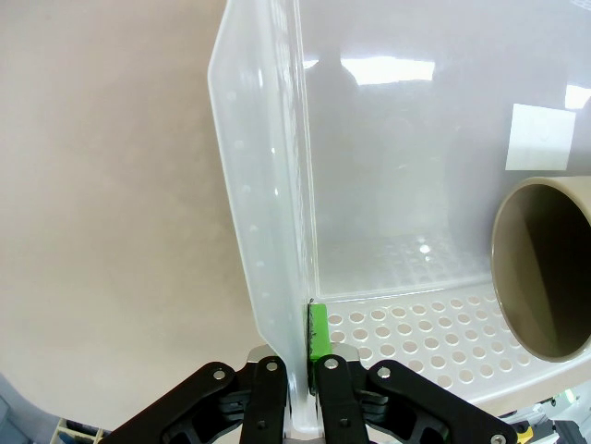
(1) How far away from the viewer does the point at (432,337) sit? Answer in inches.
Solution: approx. 7 in
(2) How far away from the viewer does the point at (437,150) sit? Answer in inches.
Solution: approx. 6 in
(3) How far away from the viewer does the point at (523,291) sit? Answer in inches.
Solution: approx. 6 in
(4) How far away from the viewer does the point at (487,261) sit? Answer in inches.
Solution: approx. 7 in
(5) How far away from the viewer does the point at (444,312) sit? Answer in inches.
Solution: approx. 7 in
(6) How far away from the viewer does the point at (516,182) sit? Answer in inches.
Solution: approx. 6 in
